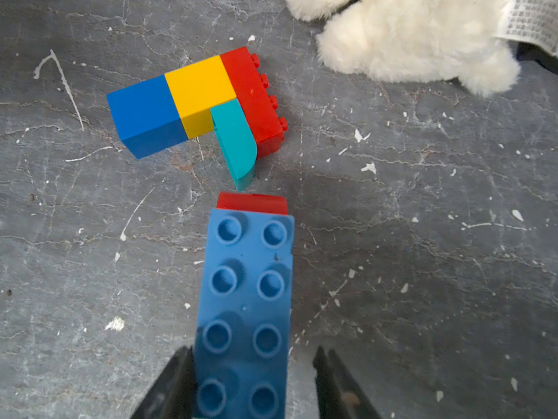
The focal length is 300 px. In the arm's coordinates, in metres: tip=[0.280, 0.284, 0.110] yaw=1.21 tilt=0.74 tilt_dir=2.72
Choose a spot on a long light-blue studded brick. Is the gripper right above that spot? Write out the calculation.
Long light-blue studded brick: pixel (245, 317)
Where the gripper would land: (261, 361)
Gap right in the image: about -0.005 m
Gap up in the image: about 0.013 m
Image right, in the arm's axes = (cos(yaw), sin(yaw)) = (cos(1.21), sin(1.21)) = (0.353, 0.936)
Image up, in the arm's axes = (-sin(yaw), cos(yaw)) = (-0.936, 0.353)
Move = gap right * image right + gap up * image up = -0.005 * (0.353, 0.936) + 0.013 * (-0.936, 0.353) = (-0.014, 0.000) m
New position = tip + move = (0.280, 0.284) + (-0.014, 0.000) = (0.266, 0.284) m
Distance to move = sqrt((-0.014)^2 + 0.000^2) = 0.014 m
Lined up (within 0.02 m)? 0.014 < 0.02, so yes
